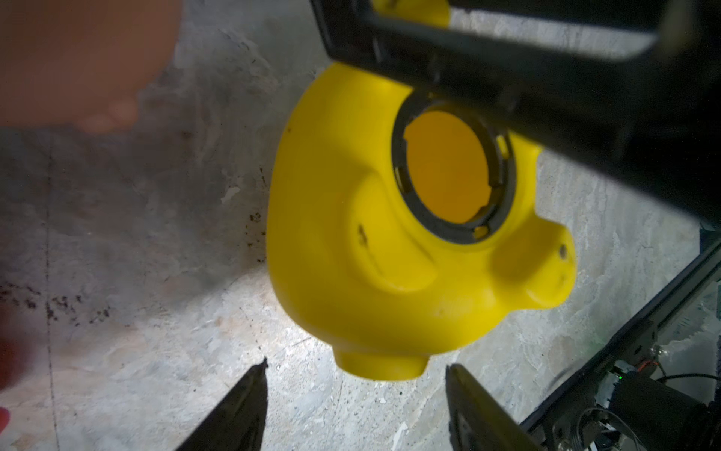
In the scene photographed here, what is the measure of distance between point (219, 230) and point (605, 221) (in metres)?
0.363

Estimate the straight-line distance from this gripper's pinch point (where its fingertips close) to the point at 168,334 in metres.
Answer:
0.106

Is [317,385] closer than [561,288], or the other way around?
[561,288]

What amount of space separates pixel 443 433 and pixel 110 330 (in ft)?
0.797

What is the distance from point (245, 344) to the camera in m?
0.148

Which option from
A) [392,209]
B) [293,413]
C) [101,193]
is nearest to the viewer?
[392,209]

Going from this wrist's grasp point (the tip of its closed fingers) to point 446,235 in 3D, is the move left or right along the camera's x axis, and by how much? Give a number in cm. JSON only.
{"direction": "right", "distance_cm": 2.7}

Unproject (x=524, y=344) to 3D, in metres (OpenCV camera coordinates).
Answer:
(0.161, 0.102, 0.240)

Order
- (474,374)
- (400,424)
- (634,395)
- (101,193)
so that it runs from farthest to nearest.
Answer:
(634,395)
(474,374)
(400,424)
(101,193)

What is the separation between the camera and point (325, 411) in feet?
0.562

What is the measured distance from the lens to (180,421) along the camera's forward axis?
141mm

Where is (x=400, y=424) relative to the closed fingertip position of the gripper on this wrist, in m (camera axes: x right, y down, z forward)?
(0.035, 0.090, 0.100)

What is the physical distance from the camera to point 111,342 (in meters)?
0.125

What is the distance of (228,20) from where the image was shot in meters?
0.128

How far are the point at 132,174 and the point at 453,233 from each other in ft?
0.479

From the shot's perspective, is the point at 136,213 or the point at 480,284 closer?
the point at 480,284

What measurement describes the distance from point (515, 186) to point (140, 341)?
18.2 cm

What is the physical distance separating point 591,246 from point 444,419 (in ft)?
0.731

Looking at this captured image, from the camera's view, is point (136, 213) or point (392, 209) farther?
point (136, 213)

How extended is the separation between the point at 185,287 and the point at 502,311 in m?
0.148

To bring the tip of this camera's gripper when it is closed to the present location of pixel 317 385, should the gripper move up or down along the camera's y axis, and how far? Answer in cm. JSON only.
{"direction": "down", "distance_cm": 4.5}

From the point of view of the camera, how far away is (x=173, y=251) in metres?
0.131

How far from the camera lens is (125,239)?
12.3cm

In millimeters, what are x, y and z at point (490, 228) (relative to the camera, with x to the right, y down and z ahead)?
(43, -1, 80)

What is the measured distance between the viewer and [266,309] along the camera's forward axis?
150 mm

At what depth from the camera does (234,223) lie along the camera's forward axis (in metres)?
0.139

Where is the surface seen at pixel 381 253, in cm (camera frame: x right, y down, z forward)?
(0.7, 0.6, 6.7)
